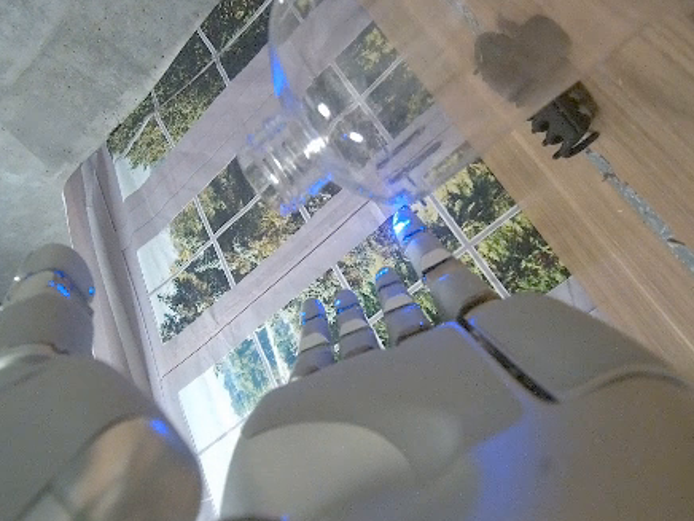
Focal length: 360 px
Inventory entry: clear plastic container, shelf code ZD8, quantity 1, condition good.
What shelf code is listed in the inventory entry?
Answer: ZD8
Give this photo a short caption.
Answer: Robot hand beside a clear container
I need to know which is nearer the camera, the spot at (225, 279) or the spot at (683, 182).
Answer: the spot at (683, 182)
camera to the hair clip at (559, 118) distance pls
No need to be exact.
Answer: 0.23 m
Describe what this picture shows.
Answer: A pale robotic hand with blue light glinting on its fingers reaches toward a clear, transparent container, with a dark toothed object on a wood-look surface and a backdrop of windows and trees.
